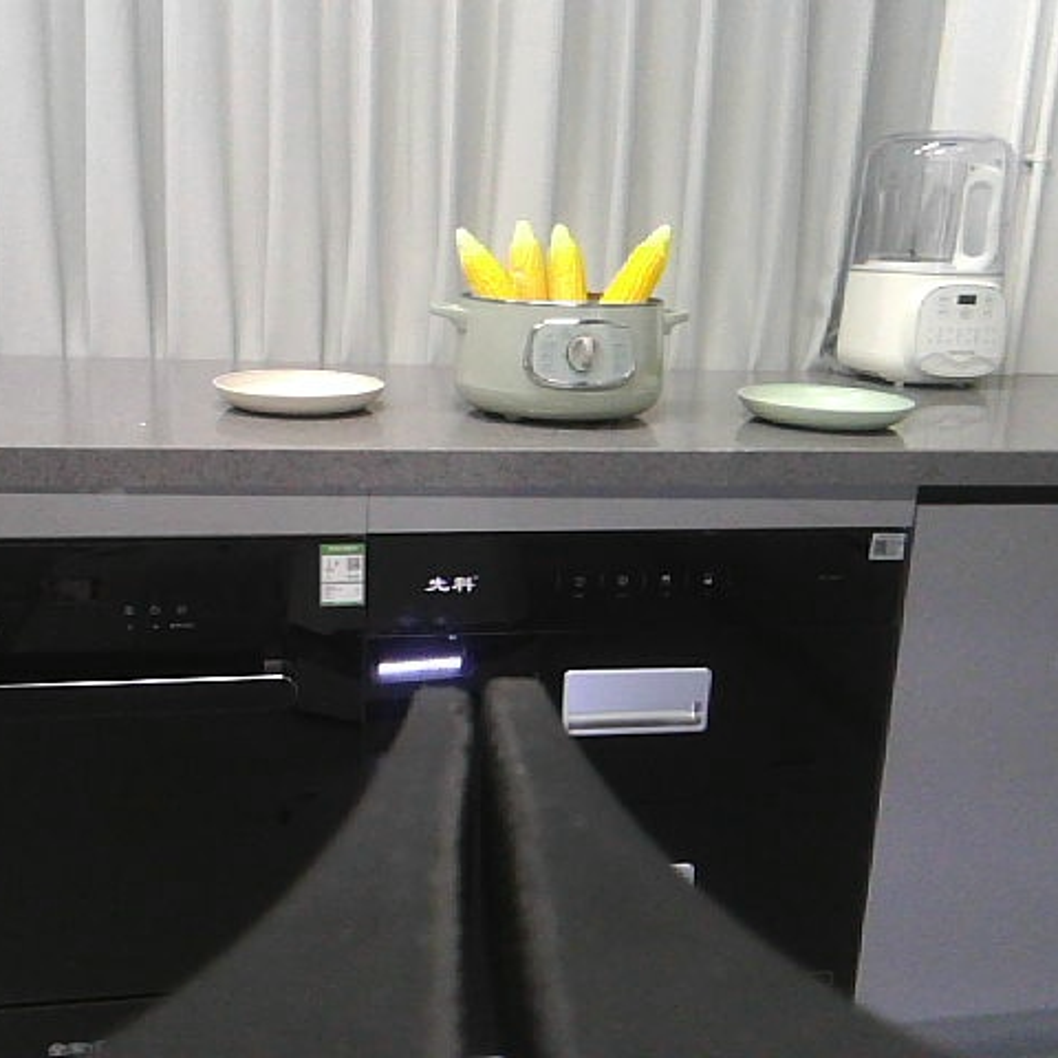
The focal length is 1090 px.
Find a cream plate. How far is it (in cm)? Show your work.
Position in the image: (274, 391)
Edge pixels: (221, 392), (378, 392)
Span in the image = 378 - 221 = 157 px
Physical span ≈ 17.1 cm
Distance from the camera = focal length × physical span / span in the image = 1090 × 17.1 / 157 = 118.7 cm
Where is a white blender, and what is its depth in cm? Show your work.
Position in the image: (922, 303)
Edge pixels: (920, 383), (927, 134)
Span in the image = √((927 - 920)² + (383 - 134)²) = 249 px
Physical span ≈ 37.8 cm
Distance from the camera = focal length × physical span / span in the image = 1090 × 37.8 / 249 = 165.5 cm
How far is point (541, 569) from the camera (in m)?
1.130
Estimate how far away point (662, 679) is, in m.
1.185
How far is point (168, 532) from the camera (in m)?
1.059
